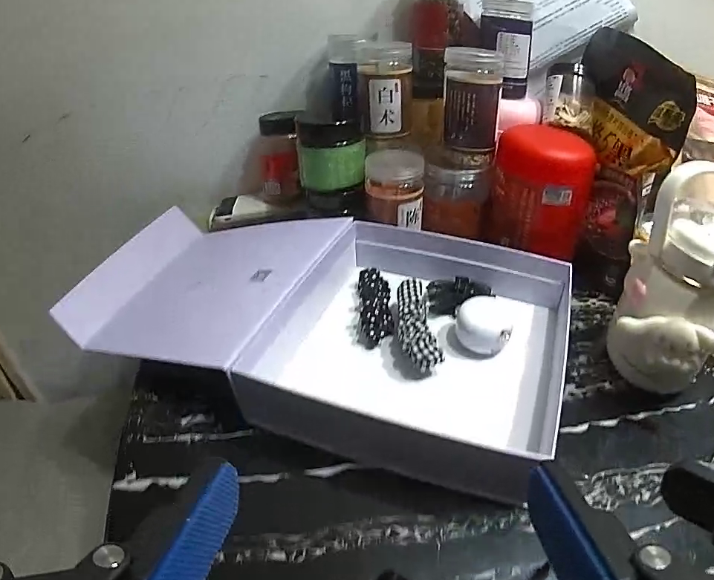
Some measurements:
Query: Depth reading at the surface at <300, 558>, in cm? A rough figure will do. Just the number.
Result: 25
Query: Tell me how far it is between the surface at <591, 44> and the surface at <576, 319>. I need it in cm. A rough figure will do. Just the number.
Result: 34
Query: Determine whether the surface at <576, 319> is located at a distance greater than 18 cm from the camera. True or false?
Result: True
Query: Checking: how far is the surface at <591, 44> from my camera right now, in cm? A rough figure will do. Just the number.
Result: 45
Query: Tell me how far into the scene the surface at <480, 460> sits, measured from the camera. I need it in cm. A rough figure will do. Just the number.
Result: 26
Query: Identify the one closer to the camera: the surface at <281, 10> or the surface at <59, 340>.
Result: surface at <281, 10>
